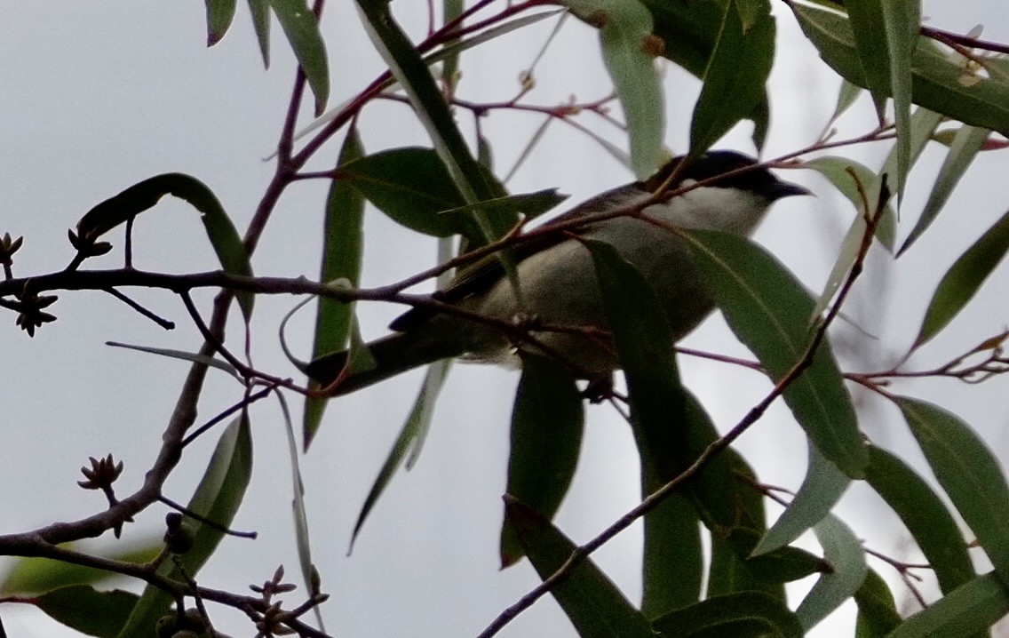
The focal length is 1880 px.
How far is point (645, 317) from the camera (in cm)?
42.6
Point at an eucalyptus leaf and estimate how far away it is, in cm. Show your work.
Pixel: (335, 267)
Opposite edges: (308, 443), (356, 131)
Span in the image = sqrt((356 - 308)^2 + (443 - 131)^2) = 316 px
True span: about 8.0 cm
Distance = focal length * true span / span in the image = 1880 * 8.0 / 316 = 47.6 cm
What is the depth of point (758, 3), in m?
0.393
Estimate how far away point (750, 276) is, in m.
0.411
